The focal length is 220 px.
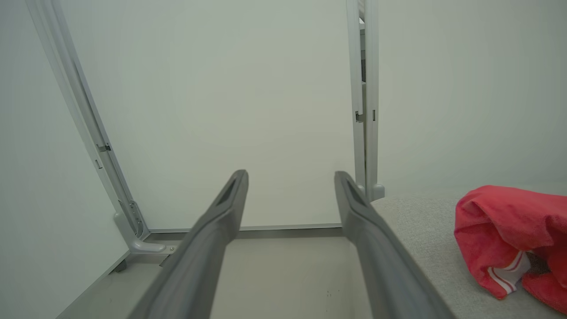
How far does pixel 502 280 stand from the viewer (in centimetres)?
23.5

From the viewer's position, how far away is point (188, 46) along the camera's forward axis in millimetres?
696

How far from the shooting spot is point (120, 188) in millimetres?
913

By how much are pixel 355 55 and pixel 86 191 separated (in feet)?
3.25

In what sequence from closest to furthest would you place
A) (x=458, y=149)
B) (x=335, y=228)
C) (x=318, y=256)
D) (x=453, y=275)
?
(x=453, y=275), (x=458, y=149), (x=318, y=256), (x=335, y=228)

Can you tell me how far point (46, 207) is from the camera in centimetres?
61.0

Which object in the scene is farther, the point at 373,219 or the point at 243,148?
the point at 243,148

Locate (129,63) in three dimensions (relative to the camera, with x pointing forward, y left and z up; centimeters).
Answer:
(74.1, 53.6, 34.0)

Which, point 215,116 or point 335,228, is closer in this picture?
point 215,116

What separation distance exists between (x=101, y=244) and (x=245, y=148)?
62.5 cm

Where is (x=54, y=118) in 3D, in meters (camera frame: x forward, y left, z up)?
(0.650, 0.720, 0.131)

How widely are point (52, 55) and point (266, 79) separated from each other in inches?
28.72

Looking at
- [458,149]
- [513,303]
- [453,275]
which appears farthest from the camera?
[458,149]

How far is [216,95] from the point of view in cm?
73.9

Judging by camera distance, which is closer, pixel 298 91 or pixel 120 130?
pixel 298 91

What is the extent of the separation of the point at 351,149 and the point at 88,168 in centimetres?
91.6

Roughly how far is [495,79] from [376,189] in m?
0.47

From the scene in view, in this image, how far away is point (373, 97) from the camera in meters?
0.67

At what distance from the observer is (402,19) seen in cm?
58.5

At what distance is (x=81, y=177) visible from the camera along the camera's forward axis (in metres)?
0.71

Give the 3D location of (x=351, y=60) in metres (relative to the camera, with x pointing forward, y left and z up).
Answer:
(0.646, -0.206, 0.298)

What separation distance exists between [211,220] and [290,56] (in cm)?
67.7

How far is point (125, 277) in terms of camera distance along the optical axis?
0.85m
